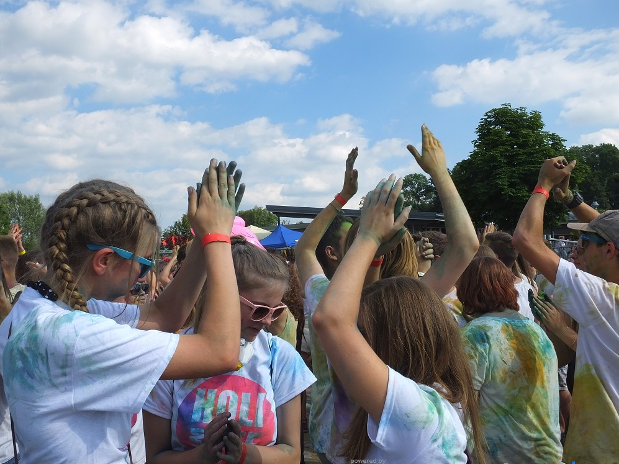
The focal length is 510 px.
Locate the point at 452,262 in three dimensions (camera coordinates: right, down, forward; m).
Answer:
(0.69, 0.15, 2.47)

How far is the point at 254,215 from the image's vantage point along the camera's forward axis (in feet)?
260

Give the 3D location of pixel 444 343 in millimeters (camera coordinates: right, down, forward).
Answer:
(493, 408, 1863)

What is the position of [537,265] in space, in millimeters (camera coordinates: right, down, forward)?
(1345, 196, 3007)

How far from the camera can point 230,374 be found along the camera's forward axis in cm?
225

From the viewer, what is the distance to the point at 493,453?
2844 millimetres

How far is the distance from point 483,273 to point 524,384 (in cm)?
69

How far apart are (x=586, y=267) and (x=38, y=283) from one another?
3.06 metres

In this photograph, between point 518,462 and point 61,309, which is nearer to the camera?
point 61,309

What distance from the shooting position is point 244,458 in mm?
2036

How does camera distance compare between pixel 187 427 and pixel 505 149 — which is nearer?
pixel 187 427

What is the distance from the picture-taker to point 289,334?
4.86m

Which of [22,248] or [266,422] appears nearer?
[266,422]

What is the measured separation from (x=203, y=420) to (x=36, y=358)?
862 millimetres

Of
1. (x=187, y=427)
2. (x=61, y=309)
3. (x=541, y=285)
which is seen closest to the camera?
(x=61, y=309)

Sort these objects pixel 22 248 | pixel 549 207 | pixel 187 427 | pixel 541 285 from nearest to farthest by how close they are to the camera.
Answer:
pixel 187 427 → pixel 541 285 → pixel 22 248 → pixel 549 207

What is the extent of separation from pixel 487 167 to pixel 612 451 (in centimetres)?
3644

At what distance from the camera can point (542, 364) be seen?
288cm

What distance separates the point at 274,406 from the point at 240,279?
0.59 meters

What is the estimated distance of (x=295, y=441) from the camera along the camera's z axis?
7.48 ft

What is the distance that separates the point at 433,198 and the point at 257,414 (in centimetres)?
7806

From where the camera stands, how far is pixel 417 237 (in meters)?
6.07

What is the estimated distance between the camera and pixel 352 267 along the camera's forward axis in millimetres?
1704
